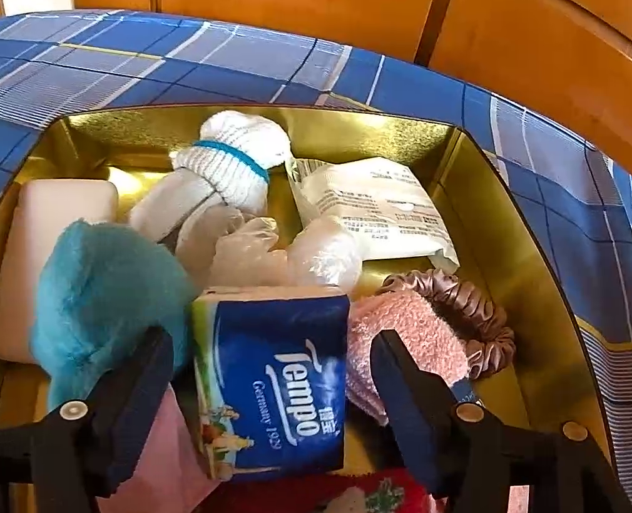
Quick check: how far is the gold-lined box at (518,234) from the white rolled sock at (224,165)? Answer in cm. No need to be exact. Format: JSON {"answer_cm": 16}
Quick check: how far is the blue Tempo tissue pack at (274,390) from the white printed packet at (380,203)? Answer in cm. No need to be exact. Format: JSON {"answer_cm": 12}
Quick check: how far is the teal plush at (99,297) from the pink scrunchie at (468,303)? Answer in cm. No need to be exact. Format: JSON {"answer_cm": 17}
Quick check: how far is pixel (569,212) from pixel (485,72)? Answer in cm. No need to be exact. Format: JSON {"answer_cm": 21}
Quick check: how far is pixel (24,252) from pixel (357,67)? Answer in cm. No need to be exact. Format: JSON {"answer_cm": 35}
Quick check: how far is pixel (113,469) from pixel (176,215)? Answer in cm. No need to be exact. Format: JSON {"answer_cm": 13}
